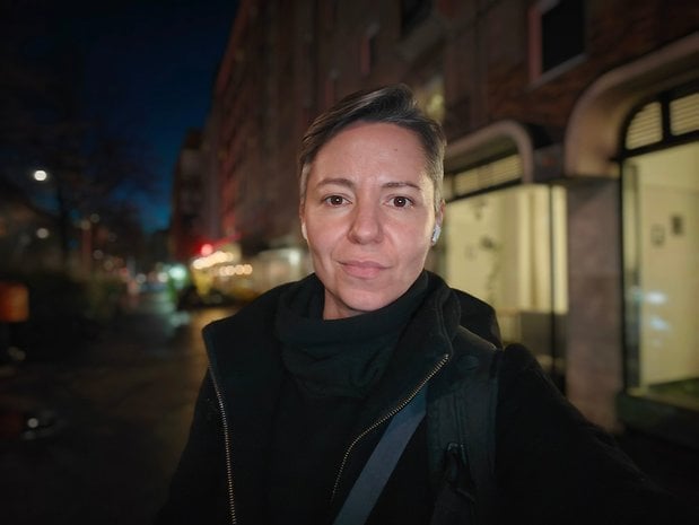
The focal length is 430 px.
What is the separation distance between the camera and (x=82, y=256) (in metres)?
26.2

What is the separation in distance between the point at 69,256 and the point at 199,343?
9123 millimetres

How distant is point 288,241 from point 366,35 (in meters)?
9.55

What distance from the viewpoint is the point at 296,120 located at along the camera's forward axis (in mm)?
20812

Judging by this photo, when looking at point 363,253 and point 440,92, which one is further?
point 440,92

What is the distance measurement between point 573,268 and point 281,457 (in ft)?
17.9

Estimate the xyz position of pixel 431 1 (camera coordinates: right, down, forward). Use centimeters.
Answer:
(161, -509, 840)

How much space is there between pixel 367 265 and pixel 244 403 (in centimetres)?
64

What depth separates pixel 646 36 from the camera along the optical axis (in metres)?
4.77

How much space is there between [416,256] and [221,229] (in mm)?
46230

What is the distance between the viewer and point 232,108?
39500mm

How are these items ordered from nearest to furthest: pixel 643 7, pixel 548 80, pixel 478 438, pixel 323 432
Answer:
pixel 478 438
pixel 323 432
pixel 643 7
pixel 548 80

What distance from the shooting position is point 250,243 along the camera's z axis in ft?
86.7

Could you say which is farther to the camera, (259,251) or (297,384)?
(259,251)

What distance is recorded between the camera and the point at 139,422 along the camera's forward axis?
590 centimetres

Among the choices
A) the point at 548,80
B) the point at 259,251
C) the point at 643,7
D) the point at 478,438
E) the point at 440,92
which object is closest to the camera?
the point at 478,438

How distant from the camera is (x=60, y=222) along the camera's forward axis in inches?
728

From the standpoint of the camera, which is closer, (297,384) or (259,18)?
(297,384)

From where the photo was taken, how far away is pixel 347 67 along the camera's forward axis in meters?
14.8

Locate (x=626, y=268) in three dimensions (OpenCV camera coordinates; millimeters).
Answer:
(3373, 69, 5246)

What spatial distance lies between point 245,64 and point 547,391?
119ft

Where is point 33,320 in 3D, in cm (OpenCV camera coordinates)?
(-842, 153, 1146)

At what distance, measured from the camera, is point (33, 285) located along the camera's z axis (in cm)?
1201
